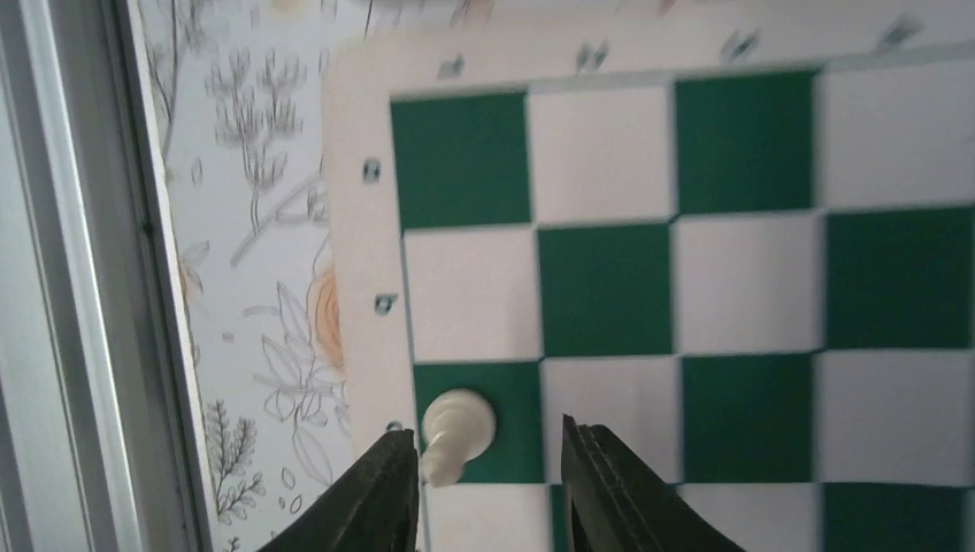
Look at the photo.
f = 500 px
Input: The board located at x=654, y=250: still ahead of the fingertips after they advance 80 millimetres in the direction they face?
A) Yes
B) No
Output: B)
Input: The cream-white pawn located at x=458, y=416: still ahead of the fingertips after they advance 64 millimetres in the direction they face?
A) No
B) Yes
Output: A)
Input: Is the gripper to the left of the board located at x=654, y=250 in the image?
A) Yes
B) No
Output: A)
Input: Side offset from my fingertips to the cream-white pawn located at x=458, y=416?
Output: Left: 0.4 inches
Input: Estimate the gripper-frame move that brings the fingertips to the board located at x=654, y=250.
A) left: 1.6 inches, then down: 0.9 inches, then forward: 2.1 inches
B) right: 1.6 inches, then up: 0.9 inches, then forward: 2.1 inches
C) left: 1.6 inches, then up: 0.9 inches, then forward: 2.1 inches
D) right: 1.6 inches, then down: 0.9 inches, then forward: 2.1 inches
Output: B)
